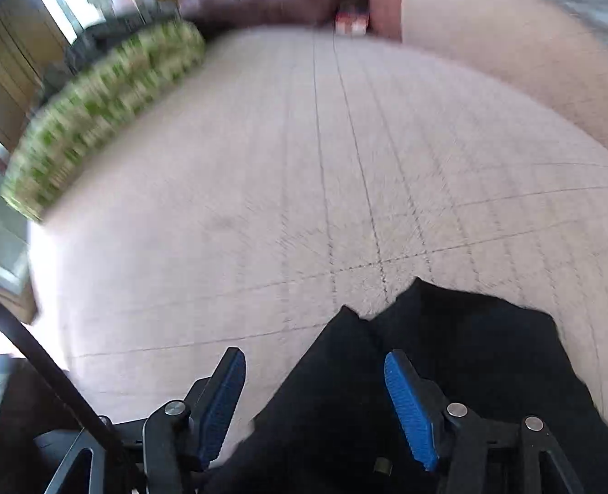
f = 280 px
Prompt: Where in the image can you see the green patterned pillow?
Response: (104, 116)

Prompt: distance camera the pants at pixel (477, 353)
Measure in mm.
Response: Roughly 134 mm.

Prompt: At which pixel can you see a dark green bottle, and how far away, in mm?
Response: Can't see any dark green bottle.

